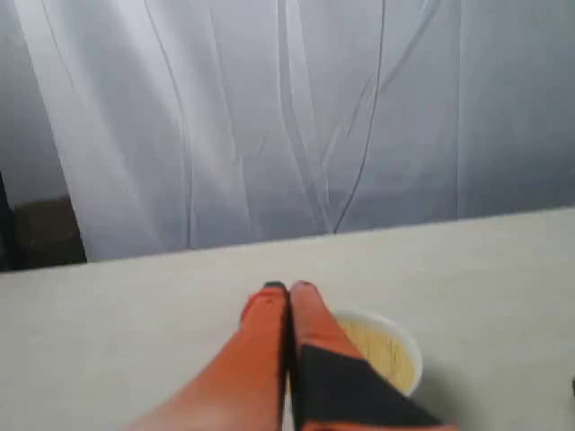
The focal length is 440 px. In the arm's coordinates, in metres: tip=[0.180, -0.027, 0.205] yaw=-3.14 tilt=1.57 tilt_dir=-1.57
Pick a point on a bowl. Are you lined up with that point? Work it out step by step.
Bowl: pixel (407, 346)
Going straight down, the gripper lands: below the picture
Gap right in the picture ≈ 0.087 m
Gap up in the picture ≈ 0.208 m
Picture right, in the arm's axes = (cos(yaw), sin(yaw)) = (cos(-3.14), sin(-3.14)) = (-1.000, -0.002)
Picture up, in the arm's axes = (-sin(yaw), cos(yaw)) = (0.002, -1.000)
Move = gap right · picture right + gap up · picture up = 0.087 · (-1.000, -0.002) + 0.208 · (0.002, -1.000) = (-0.087, -0.208) m
Goal = tip + move = (0.180, -0.027) + (-0.087, -0.208) = (0.093, -0.235) m
Distance to move = √((-0.087)² + (-0.208)²) = 0.225 m
Lined up (within 0.02 m)? 0.225 ≥ 0.02, so no
